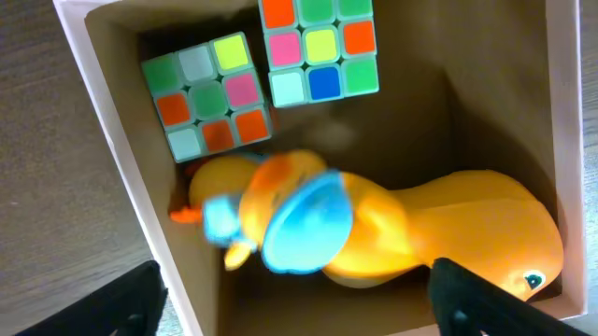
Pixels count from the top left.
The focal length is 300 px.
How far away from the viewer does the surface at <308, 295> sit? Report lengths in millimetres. About 203 millimetres.
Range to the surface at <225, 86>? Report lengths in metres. About 0.158 metres.
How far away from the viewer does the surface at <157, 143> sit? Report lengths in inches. About 6.0 inches.
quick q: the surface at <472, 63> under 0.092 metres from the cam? No.
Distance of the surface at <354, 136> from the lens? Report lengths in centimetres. About 22.4 centimetres.
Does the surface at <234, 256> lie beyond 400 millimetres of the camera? No.
